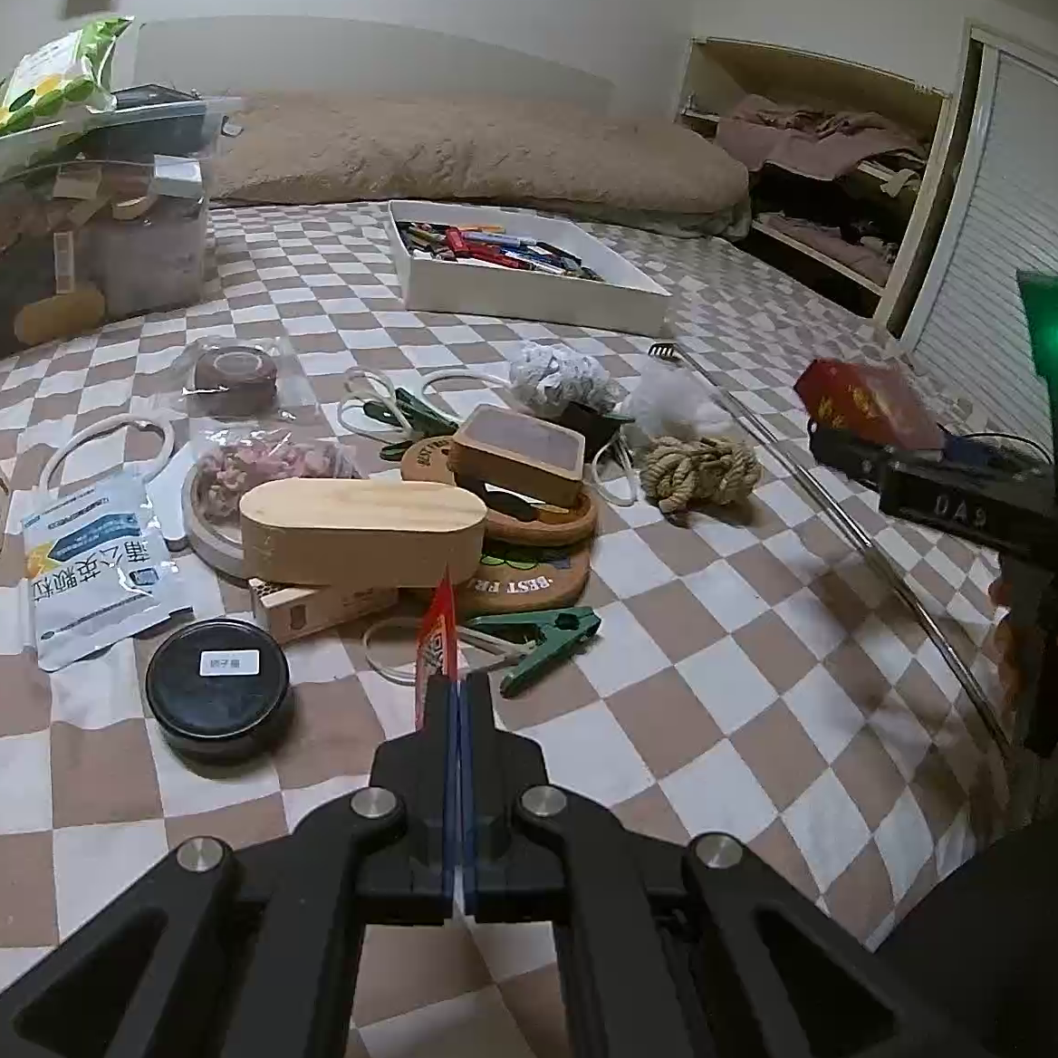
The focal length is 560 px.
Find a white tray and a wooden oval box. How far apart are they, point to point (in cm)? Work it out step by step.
White tray: pixel (530, 297), depth ≈ 47.8 cm
Wooden oval box: pixel (360, 531), depth ≈ 18.6 cm
Offset across the image ≈ 25.1 cm
Depth offset = 47.8 - 18.6 = 29.2 cm
Straight-line distance = sqrt(offset across the image^2 + depth offset^2) = sqrt(25.1^2 + 29.2^2) = 38.5 cm
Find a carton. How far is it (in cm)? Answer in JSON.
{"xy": [865, 394], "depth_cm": 19.7}
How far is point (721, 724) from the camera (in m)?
0.192
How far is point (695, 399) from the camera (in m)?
0.313
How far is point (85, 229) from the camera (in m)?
0.337
